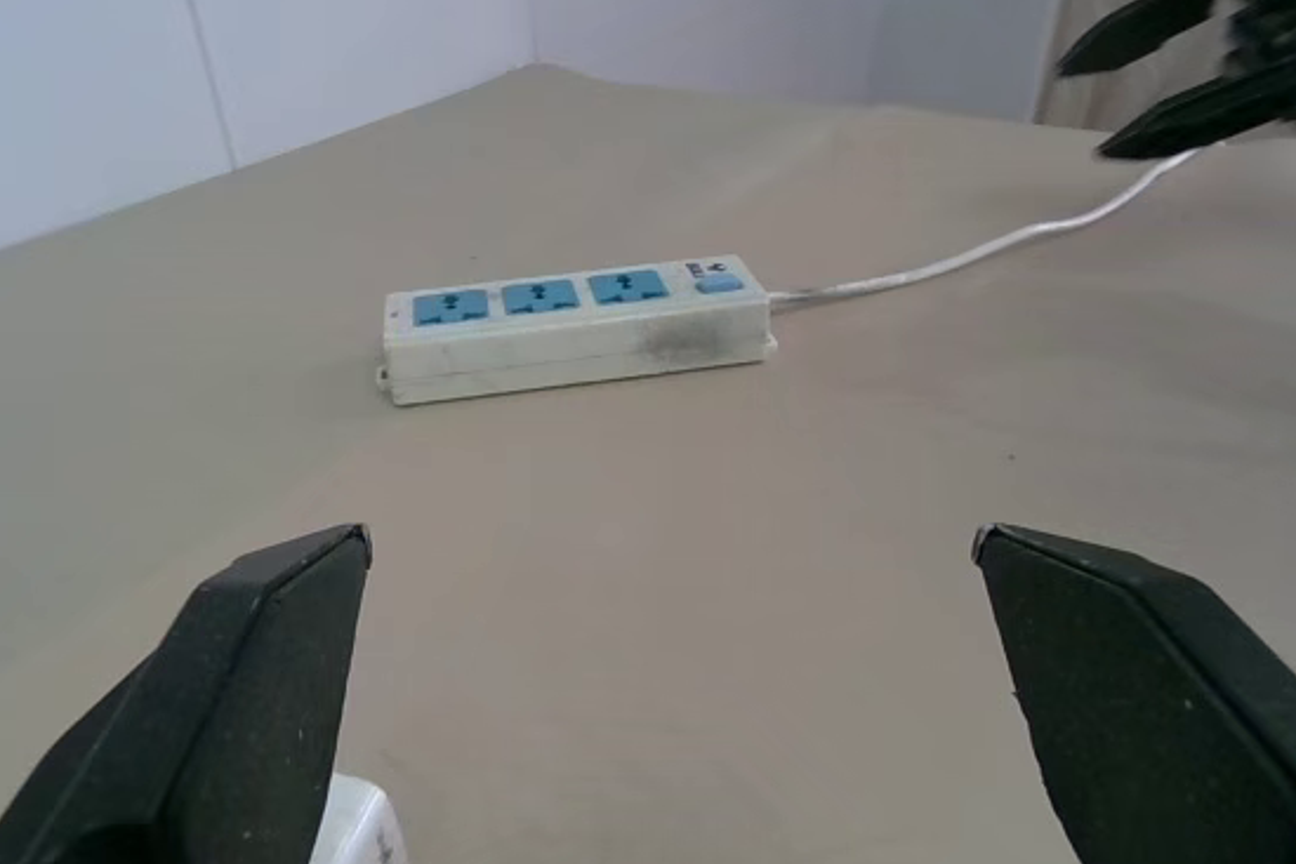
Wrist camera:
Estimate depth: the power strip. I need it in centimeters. 39 cm.
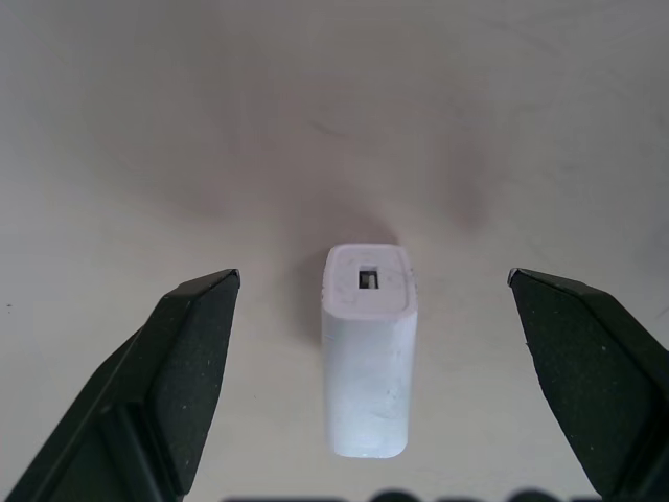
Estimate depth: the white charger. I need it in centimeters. 10 cm.
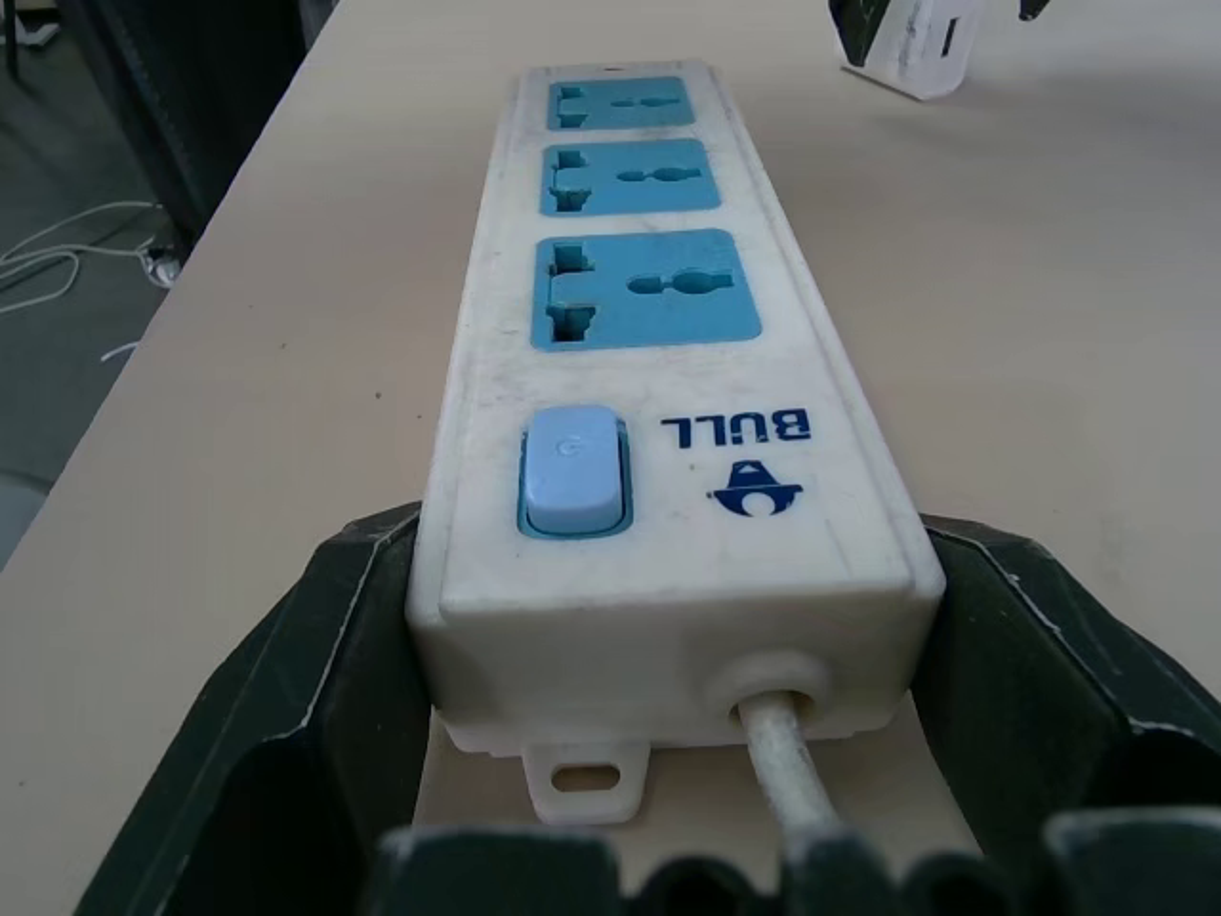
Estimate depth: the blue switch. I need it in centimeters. 8 cm.
